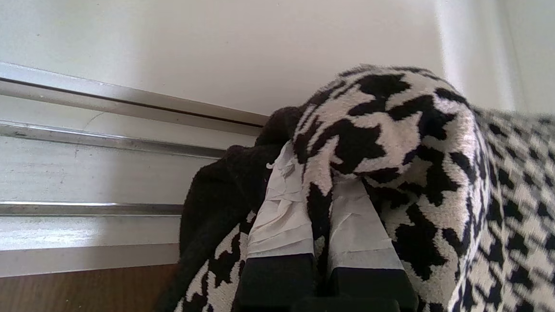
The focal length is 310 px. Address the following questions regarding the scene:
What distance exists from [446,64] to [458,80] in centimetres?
3.7

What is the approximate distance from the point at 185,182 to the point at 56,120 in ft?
0.27

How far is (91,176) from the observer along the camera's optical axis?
0.18 meters

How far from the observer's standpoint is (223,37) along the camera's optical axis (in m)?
0.25

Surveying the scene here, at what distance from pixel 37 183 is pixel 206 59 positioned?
13.6cm

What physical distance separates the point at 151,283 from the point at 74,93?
144 mm

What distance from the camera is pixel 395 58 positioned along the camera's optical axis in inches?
15.13

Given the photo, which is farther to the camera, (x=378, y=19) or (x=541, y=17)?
(x=541, y=17)

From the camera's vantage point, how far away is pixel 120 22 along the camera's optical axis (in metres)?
0.21

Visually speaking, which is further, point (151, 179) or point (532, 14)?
point (532, 14)

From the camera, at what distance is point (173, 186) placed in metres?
0.21

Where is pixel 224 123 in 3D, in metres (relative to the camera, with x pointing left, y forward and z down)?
(0.041, 0.239, -0.024)

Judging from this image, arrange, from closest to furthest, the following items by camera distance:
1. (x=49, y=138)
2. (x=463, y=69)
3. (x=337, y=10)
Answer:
(x=49, y=138) → (x=337, y=10) → (x=463, y=69)

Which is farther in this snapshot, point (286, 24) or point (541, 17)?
point (541, 17)

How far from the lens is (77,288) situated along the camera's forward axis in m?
0.20

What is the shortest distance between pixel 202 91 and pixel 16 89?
0.11 m

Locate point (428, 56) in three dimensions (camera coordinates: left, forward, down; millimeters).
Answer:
(-209, 431, -138)

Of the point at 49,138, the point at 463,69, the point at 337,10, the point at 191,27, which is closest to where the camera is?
the point at 49,138

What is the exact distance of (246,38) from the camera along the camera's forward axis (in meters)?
0.26

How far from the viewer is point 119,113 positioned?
20.1 centimetres

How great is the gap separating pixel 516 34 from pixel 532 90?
0.12 metres

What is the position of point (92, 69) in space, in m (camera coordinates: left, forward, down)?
(0.114, 0.194, -0.054)

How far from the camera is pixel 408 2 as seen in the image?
0.42 meters
